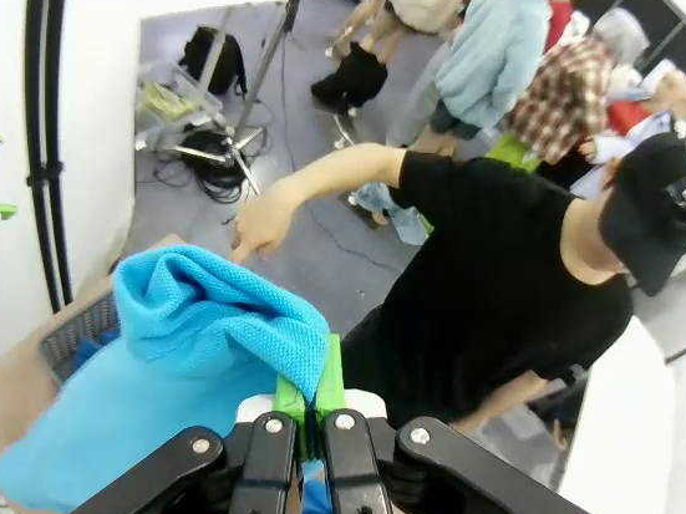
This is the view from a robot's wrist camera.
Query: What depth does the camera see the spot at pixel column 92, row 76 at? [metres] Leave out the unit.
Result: 1.08
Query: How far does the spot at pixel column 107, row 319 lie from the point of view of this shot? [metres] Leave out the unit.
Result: 0.69
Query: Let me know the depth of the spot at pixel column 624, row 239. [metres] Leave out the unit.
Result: 0.49
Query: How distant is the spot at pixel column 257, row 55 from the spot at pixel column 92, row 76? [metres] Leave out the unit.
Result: 2.12
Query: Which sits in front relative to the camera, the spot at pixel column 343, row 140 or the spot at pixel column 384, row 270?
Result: spot at pixel column 384, row 270
